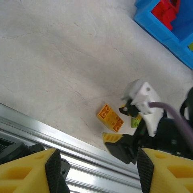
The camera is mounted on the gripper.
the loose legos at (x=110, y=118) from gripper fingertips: 9.9 in
